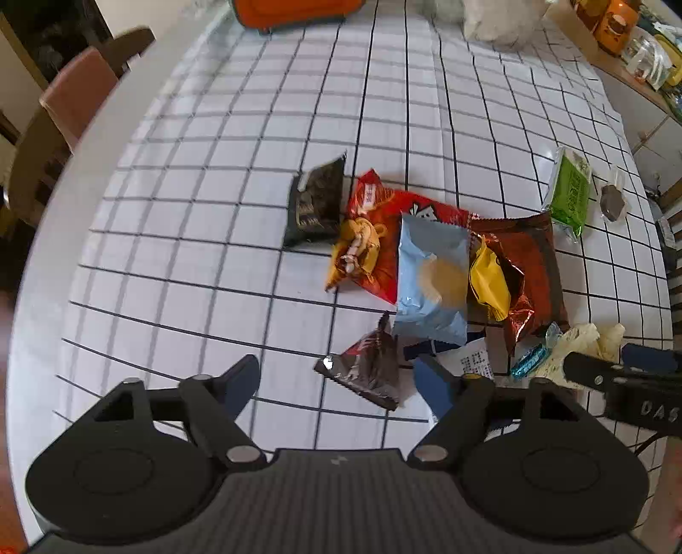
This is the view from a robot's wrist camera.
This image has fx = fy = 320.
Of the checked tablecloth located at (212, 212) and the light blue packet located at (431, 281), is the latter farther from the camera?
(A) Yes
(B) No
(B)
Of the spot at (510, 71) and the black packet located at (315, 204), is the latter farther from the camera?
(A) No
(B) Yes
(A)
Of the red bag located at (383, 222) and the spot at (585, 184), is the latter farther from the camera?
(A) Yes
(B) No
(A)
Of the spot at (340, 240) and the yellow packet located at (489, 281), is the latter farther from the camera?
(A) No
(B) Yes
(A)
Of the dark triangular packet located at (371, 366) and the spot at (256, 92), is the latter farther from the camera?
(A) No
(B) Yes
(B)
